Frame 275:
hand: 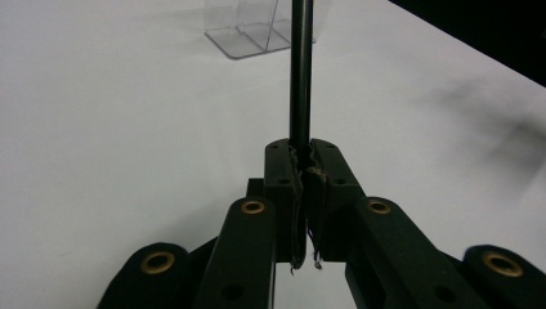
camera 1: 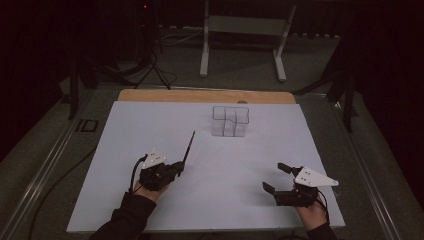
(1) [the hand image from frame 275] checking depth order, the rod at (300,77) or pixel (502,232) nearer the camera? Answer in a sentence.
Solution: Comparing the rod at (300,77) and pixel (502,232), the smaller distance from the camera belongs to the rod at (300,77).
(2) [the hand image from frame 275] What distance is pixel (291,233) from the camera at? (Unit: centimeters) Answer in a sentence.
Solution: Pixel (291,233) is at a depth of 8.0 cm.
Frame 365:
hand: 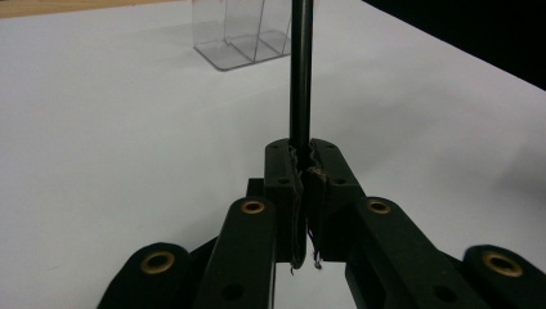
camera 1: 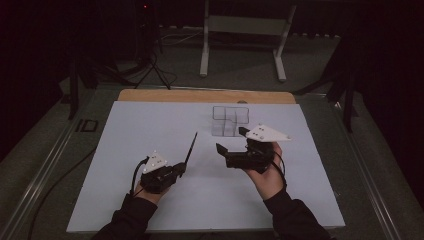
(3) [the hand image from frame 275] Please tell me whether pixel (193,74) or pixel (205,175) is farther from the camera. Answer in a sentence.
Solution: Of pixel (193,74) and pixel (205,175), the one farther from the camera is pixel (193,74).
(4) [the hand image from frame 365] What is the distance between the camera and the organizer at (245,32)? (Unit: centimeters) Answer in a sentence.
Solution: The estimated depth of the organizer at (245,32) from the camera is 27.1 cm.
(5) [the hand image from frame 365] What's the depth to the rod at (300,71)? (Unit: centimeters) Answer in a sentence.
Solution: The depth of the rod at (300,71) is 10.1 cm.
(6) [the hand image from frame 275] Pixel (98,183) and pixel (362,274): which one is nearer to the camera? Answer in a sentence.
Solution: Of pixel (362,274) and pixel (98,183), the one nearer the lens is pixel (362,274).
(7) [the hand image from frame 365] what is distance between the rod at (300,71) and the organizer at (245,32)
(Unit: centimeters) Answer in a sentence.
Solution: A string stretched from the rod at (300,71) to the organizer at (245,32) would measure 19.5 cm.
